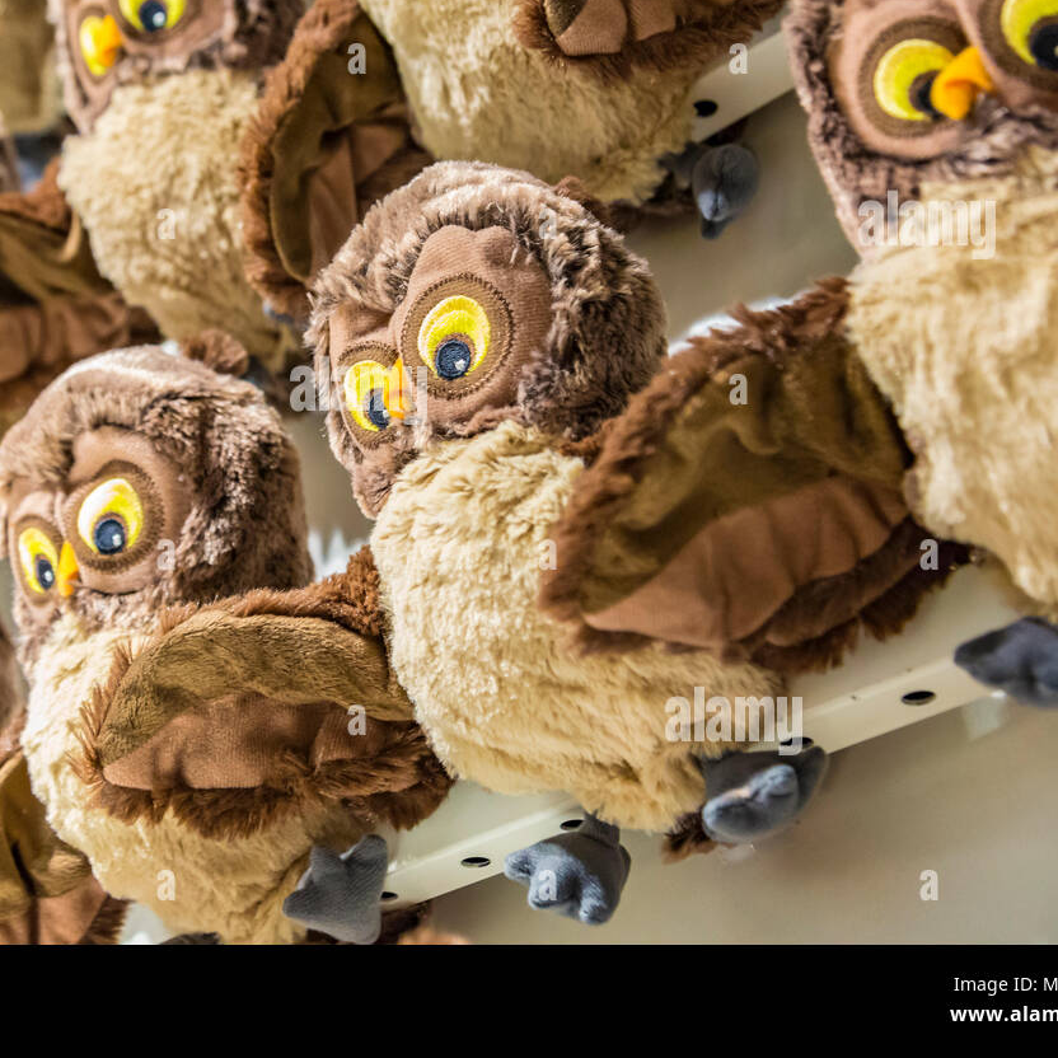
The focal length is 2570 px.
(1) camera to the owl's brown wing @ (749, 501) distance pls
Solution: The depth is 86.6 cm.
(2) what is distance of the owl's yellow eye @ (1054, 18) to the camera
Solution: The depth is 83.8 cm.
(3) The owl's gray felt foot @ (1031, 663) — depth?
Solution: It's roughly 84.4 cm from the lens.
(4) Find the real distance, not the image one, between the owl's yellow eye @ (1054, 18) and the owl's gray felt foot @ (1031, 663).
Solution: roughly 21.1 cm
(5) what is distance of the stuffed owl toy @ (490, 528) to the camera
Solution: Depth: 91.5 cm.
